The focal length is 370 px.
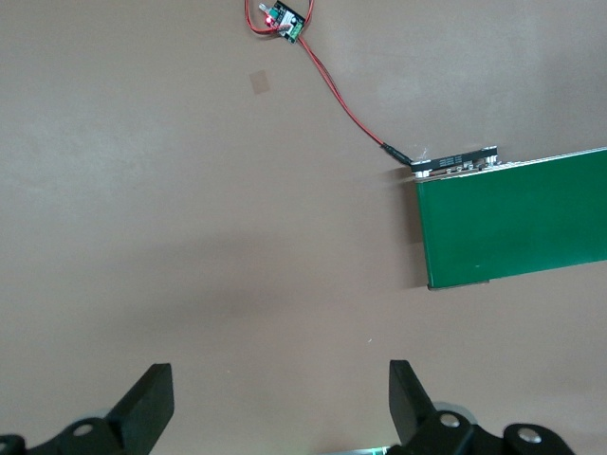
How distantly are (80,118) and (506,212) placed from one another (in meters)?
0.63

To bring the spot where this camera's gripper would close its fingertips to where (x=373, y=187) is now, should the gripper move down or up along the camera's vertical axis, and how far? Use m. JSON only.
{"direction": "up", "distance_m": 0.129}

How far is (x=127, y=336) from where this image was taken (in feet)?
2.06

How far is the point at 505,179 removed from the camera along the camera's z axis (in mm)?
472

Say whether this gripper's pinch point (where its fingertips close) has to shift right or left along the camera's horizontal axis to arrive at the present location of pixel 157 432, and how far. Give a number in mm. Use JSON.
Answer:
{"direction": "left", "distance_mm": 45}

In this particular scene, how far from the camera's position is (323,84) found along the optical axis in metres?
0.53

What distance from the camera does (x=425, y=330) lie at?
0.60 metres

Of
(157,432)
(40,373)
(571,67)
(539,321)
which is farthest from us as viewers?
(40,373)

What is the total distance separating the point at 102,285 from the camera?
0.61 metres

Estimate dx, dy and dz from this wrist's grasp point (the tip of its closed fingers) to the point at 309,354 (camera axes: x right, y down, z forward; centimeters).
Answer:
(1.6, 14.3, 45.2)

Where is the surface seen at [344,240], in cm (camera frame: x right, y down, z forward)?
(5.9, 1.3, 57.2)

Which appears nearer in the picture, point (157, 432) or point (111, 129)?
point (157, 432)

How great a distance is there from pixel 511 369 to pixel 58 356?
2.555 ft

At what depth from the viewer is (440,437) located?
0.10m

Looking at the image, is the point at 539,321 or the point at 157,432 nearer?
the point at 157,432

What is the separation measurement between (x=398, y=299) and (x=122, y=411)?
1.700 ft

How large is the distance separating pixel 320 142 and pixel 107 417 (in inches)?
18.75

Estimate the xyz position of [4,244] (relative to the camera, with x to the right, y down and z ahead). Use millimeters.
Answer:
(-500, 21, 603)

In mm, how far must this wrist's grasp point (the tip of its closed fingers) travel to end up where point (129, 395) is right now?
65

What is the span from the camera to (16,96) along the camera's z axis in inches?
21.70

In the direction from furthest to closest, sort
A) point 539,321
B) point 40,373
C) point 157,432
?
point 40,373 > point 539,321 > point 157,432

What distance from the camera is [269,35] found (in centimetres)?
51.5

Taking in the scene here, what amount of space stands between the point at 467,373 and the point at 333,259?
0.30 meters

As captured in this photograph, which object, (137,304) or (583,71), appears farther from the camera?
(137,304)

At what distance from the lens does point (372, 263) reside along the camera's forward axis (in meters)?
0.58

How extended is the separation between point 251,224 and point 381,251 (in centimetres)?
20.7

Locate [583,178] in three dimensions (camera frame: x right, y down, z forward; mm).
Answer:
(356, -68, 467)
